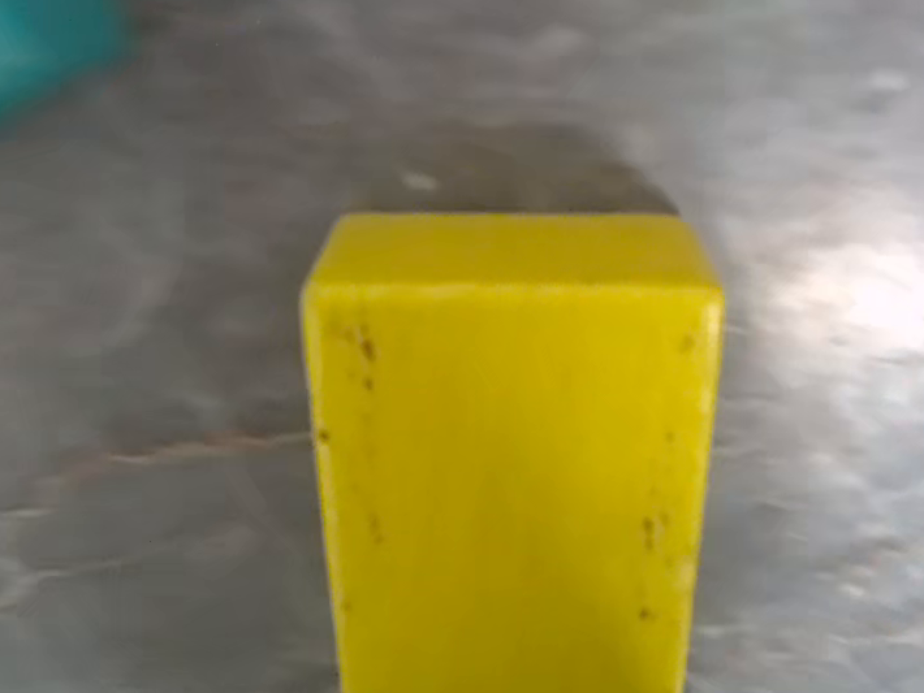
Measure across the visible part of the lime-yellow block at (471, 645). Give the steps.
Real size ≈ 2.7 cm
Edge pixels: (339, 645), (686, 645)
Size in pixels = 686 − 339 = 347 px
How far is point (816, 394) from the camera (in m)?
0.077
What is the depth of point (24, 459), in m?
0.080
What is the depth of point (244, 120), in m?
0.067
